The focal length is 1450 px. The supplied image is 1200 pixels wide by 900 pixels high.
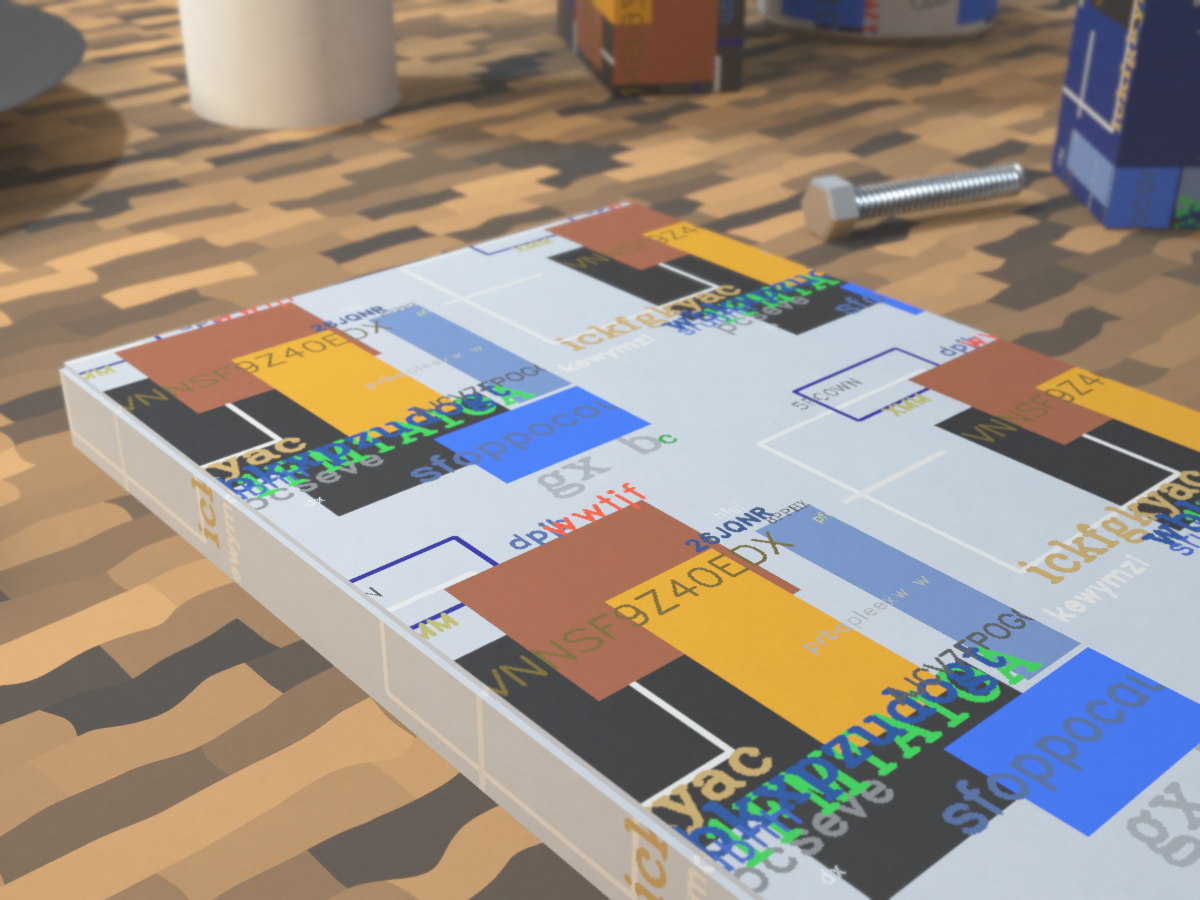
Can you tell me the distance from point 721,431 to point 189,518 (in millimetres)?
79

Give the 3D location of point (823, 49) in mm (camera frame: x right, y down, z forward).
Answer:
(76, -136, 492)

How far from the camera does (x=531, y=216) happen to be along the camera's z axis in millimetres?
341

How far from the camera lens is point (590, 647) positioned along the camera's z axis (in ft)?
0.550

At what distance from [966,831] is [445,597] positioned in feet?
0.221

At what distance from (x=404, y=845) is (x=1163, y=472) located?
11.8 centimetres

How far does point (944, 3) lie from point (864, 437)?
32.0 centimetres

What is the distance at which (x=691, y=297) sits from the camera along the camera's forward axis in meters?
0.260

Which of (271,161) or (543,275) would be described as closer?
(543,275)

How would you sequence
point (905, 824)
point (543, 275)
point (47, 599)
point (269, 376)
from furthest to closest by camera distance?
point (543, 275)
point (269, 376)
point (47, 599)
point (905, 824)

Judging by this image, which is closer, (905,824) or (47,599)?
(905,824)

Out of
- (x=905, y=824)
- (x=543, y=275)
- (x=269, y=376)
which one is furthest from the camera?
(x=543, y=275)

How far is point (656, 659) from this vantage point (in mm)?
166

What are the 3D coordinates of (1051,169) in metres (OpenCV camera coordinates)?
(0.116, -0.072, 0.373)

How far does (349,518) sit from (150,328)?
0.361 feet

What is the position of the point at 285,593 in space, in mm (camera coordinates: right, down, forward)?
(-42, 19, 193)

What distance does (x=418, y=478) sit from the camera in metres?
0.202

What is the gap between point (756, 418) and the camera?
0.718 ft

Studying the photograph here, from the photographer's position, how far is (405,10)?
1.773 ft

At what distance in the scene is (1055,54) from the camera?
489mm

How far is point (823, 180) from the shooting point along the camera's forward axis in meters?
0.327

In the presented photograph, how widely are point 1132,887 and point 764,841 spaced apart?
0.034 meters
